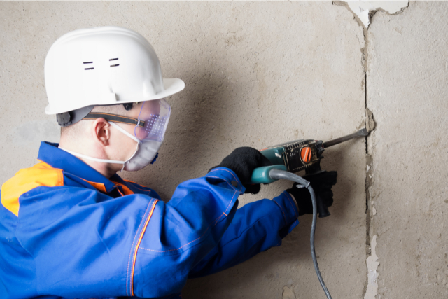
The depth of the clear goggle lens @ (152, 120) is 74.4 cm.
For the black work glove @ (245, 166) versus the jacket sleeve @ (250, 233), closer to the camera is the black work glove.
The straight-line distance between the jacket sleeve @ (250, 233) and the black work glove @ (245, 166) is 19.2 cm.
